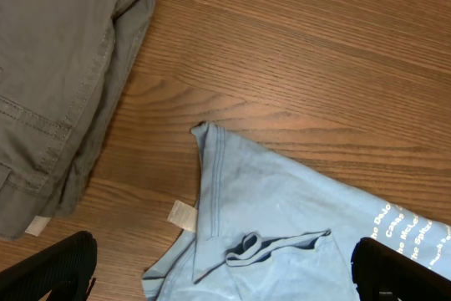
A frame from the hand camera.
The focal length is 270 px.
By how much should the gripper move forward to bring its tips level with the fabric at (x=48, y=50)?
140 millimetres.
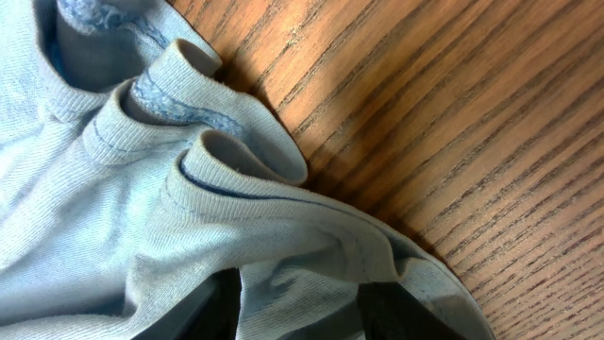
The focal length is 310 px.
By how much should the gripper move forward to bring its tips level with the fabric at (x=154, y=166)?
10 millimetres.
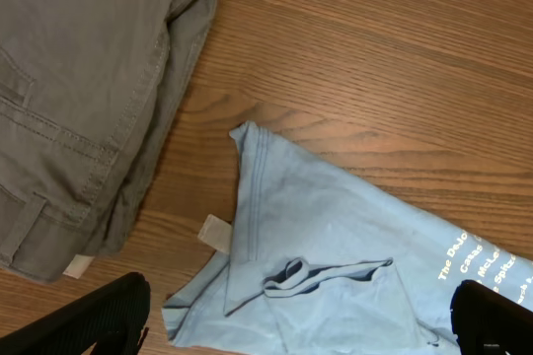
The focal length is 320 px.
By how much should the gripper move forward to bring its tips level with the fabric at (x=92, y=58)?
139 millimetres.
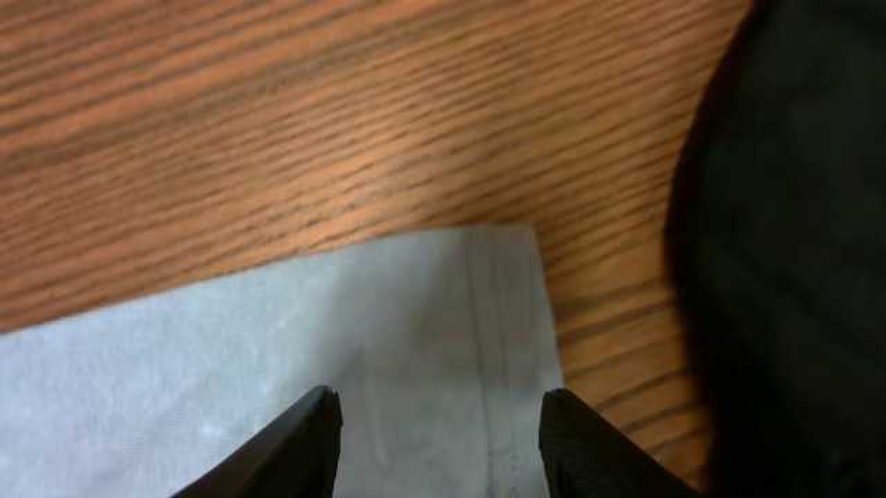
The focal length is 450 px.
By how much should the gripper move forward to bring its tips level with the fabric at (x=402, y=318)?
29 millimetres.
